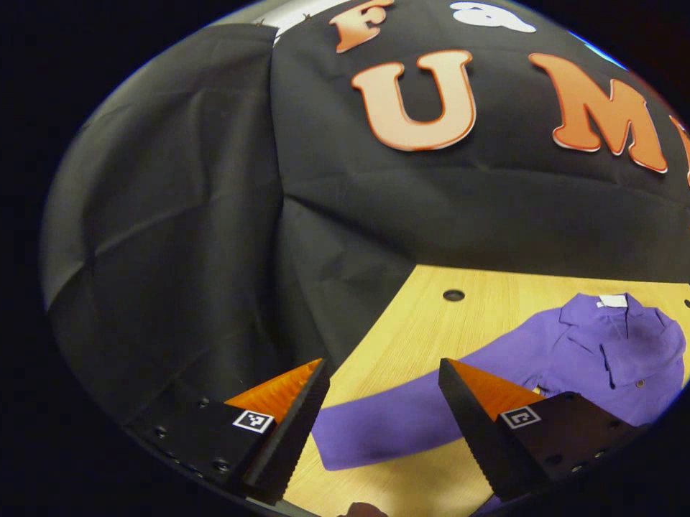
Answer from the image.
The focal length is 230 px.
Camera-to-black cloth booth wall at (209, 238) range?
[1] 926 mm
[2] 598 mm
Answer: [2] 598 mm
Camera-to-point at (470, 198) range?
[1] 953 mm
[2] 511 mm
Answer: [2] 511 mm
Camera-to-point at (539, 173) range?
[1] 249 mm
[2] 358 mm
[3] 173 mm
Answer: [2] 358 mm
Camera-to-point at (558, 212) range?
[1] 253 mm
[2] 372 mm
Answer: [2] 372 mm
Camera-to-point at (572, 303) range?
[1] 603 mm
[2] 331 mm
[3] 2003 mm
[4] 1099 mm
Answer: [2] 331 mm
